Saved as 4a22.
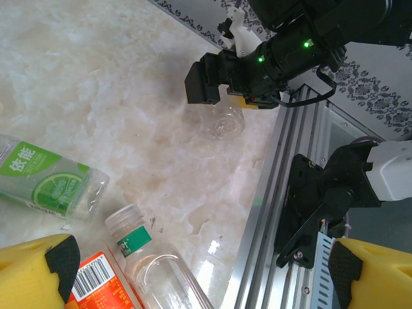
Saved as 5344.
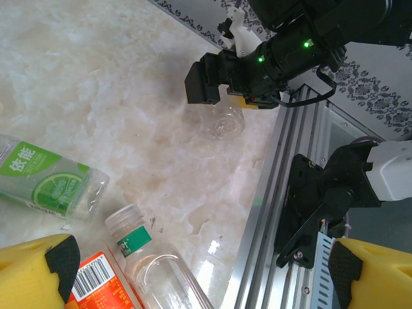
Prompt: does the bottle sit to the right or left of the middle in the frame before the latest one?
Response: Left.

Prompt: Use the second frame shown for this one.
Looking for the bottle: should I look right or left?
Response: Left.

